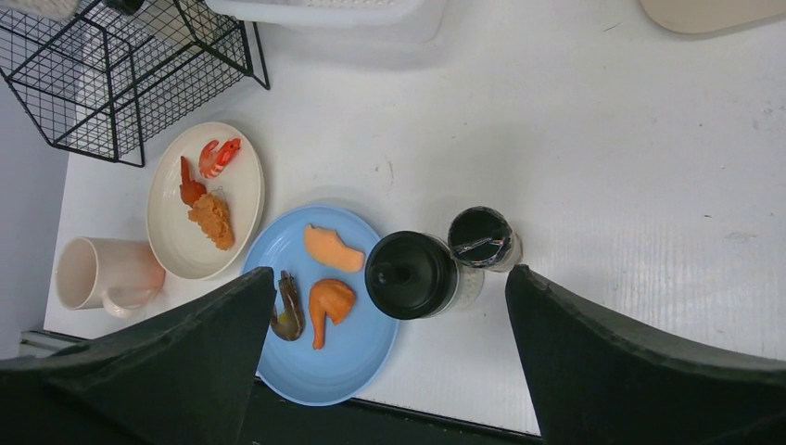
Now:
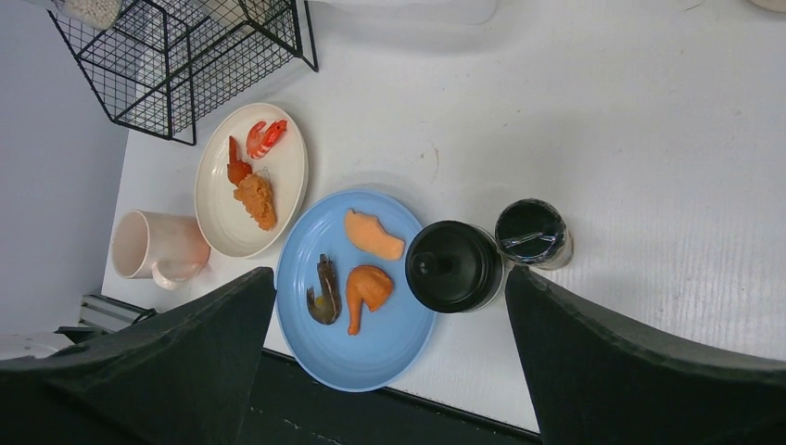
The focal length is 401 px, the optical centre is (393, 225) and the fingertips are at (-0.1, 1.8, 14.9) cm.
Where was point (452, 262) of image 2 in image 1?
[409, 270]
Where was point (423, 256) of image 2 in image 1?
[380, 266]
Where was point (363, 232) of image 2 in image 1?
[323, 246]
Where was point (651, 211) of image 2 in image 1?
[588, 212]
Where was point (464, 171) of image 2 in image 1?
[417, 182]
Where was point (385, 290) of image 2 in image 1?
[347, 302]
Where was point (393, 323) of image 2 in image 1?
[357, 333]
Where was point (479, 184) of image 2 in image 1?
[432, 195]
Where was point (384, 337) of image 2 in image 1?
[349, 349]
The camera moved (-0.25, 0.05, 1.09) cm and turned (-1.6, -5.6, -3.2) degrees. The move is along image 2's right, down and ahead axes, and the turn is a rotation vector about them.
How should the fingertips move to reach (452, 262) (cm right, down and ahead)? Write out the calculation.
Same point in image 1: (409, 270)
Lens distortion: small
Without the rotation = (409, 270) rotated by (1.6, 5.6, 3.2) degrees = (446, 261)
Disparity in x = 446 - 452 = -6 px, too small to triangulate
Depth ≈ 26.1 cm
Right of the camera = (x - centre x) × depth / focal length = (452 - 393) × 26.1 / 401 = 3.8 cm
Down from the camera = (y - centre y) × depth / focal length = (262 - 225) × 26.1 / 401 = 2.4 cm
Offset = (right, down, depth) - fingertips = (3.8, 2.4, 26.1) - (-0.1, 1.8, 14.9) = (3.9, 0.6, 11.2) cm
Would closing now pinch that exact spot? no
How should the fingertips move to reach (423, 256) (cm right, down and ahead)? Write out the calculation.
Same point in image 1: (380, 266)
Lens distortion: small
Without the rotation = (380, 266) rotated by (1.6, 5.6, 3.2) degrees = (417, 255)
Disparity in x = 417 - 423 = -6 px, too small to triangulate
Depth ≈ 23.3 cm
Right of the camera = (x - centre x) × depth / focal length = (423 - 393) × 23.3 / 401 = 1.7 cm
Down from the camera = (y - centre y) × depth / focal length = (256 - 225) × 23.3 / 401 = 1.8 cm
Offset = (right, down, depth) - fingertips = (1.7, 1.8, 23.3) - (-0.1, 1.8, 14.9) = (1.8, 0.0, 8.4) cm
Would closing now pinch that exact spot? no
